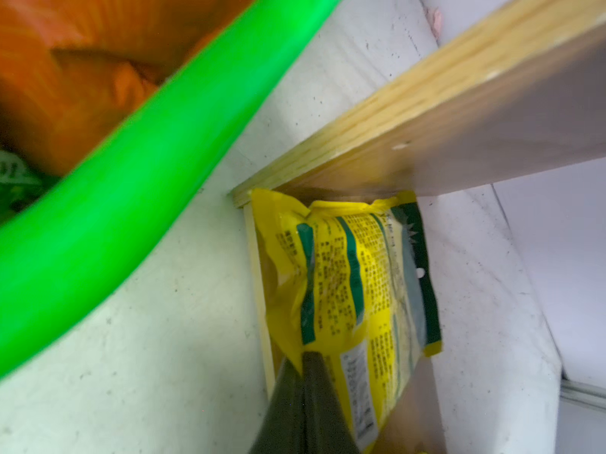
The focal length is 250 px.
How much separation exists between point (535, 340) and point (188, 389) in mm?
582

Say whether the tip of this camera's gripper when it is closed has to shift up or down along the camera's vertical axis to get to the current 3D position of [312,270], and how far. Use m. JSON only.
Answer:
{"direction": "up", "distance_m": 0.033}

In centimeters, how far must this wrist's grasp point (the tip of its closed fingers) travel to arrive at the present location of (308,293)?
2.5

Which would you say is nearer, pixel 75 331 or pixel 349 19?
pixel 75 331

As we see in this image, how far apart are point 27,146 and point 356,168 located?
0.367 feet

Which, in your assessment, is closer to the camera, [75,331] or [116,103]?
[116,103]

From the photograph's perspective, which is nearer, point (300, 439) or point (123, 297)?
point (300, 439)

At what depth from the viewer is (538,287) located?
0.477m

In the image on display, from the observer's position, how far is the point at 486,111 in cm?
7.0

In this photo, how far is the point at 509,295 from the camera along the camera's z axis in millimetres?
414

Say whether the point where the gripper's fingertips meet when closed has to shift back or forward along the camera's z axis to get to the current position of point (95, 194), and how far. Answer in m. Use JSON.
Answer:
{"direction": "back", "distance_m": 0.046}

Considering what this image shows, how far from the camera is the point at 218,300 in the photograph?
147 millimetres

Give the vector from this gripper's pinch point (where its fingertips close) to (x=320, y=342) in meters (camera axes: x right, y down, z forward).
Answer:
(0.007, -0.008, 0.001)

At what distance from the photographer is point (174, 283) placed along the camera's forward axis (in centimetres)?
13.4

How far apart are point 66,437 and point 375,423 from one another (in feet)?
0.421

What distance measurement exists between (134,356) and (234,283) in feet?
0.185

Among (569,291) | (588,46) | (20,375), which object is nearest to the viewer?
(588,46)

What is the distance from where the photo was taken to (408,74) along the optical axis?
66 mm

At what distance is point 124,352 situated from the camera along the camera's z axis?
0.119 meters

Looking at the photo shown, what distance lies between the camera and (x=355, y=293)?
0.375 feet

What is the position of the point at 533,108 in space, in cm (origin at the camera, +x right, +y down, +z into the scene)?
(6.6, -3.2, 7.3)

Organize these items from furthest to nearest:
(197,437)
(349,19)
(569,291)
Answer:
(569,291) > (349,19) > (197,437)

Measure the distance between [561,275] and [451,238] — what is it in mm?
293

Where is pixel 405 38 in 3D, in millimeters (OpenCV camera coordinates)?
(136, -234, 335)

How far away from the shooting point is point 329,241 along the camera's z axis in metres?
0.112

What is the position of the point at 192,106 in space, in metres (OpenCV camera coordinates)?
(-0.027, -0.028, 0.062)

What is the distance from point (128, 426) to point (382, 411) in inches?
4.54
